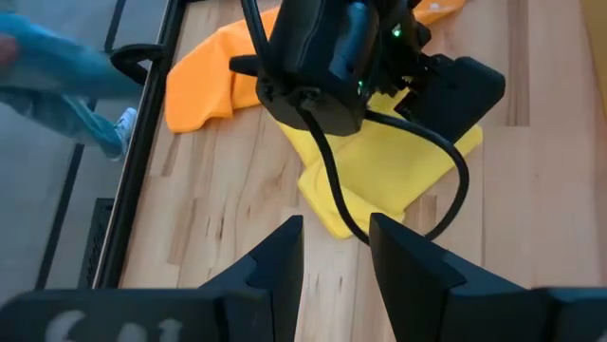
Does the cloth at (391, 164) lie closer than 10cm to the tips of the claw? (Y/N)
N.
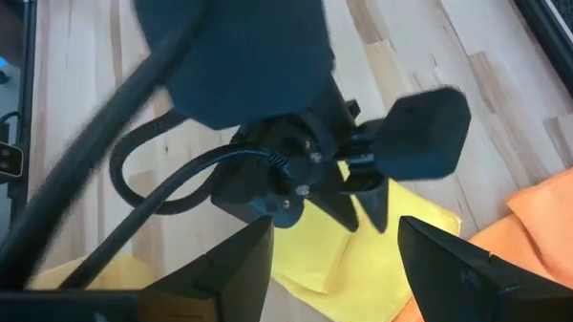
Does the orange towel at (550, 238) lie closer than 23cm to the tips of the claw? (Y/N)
N.
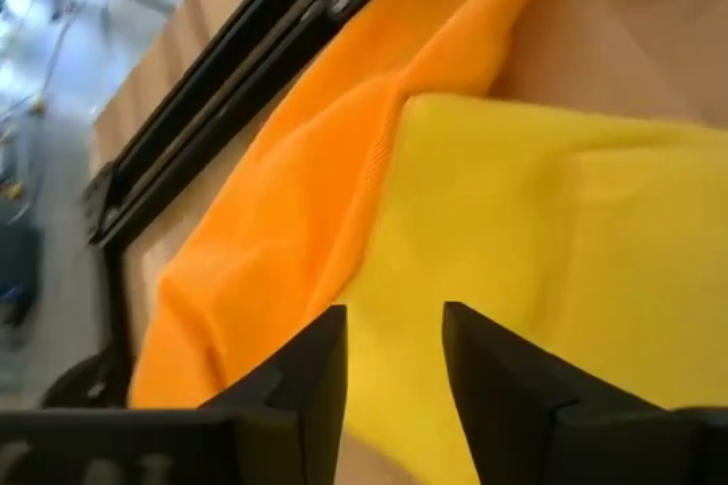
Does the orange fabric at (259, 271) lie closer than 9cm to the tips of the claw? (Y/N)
N.
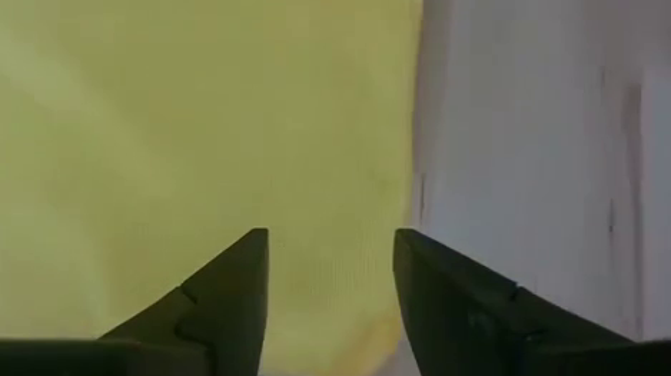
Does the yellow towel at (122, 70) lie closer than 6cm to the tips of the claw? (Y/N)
N.
